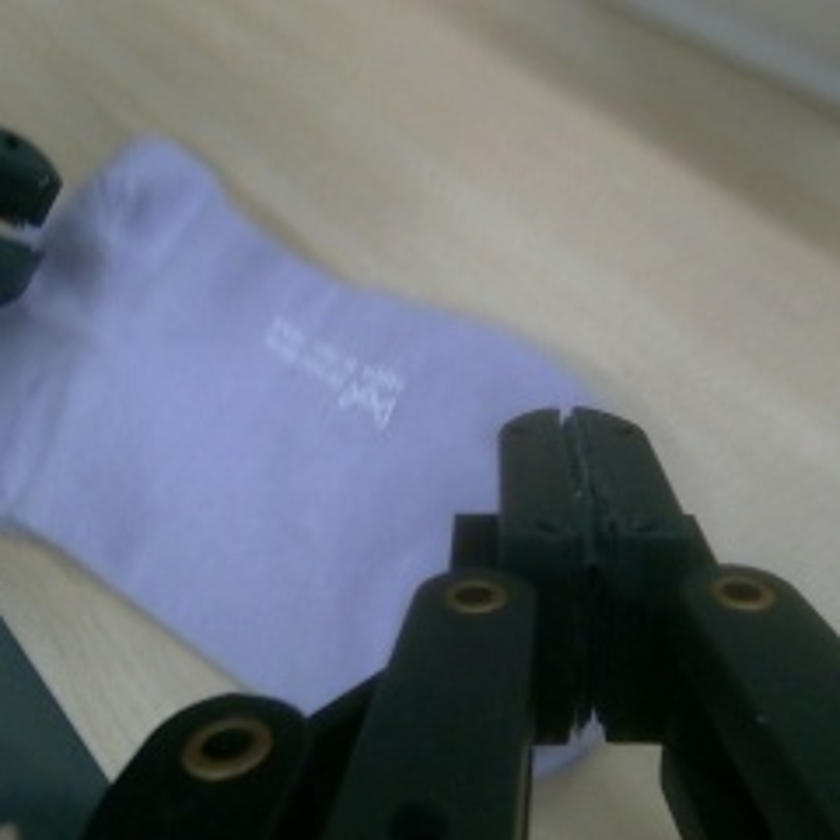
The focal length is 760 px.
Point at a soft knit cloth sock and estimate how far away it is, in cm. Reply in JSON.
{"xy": [222, 414], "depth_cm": 17.0}
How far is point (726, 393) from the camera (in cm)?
15.1
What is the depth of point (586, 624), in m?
0.076
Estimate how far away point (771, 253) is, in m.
0.158
